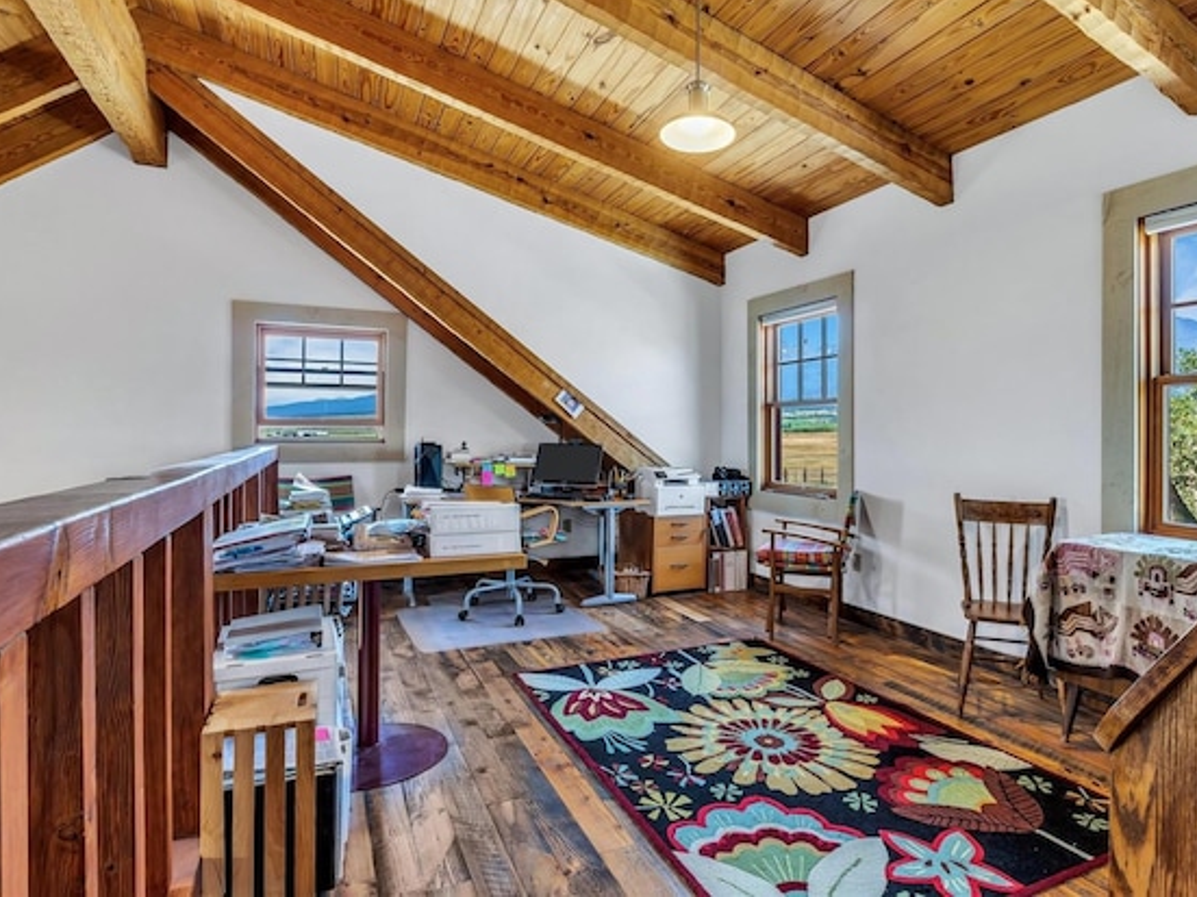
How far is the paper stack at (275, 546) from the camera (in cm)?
221.7
